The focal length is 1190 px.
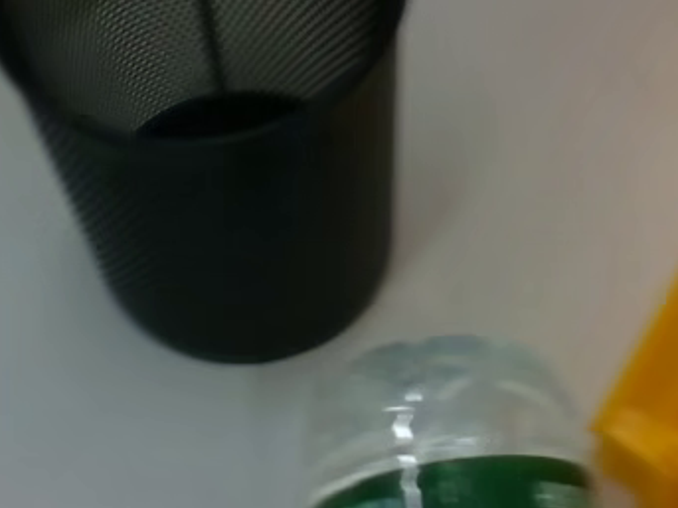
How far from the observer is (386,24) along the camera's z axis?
22.6 cm

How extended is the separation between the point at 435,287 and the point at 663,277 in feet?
0.188

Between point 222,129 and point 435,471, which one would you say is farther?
point 222,129

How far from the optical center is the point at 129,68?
0.983ft

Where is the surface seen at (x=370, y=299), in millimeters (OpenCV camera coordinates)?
(8, 12, 306)

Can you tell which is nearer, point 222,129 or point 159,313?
point 159,313

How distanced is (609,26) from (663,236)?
6.9 cm

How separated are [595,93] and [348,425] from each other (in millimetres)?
139

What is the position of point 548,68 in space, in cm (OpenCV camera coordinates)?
(5.9, -5.2, 34.0)

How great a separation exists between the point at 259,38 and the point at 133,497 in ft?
0.390

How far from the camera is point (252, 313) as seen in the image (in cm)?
27.8

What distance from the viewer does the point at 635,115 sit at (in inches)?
13.05

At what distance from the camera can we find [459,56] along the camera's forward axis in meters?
0.343

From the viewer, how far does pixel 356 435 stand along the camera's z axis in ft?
0.793

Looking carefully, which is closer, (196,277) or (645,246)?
(196,277)

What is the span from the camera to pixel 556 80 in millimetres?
338

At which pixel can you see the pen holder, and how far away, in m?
(192,76), 0.317 m

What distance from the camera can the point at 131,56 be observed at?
0.297 m
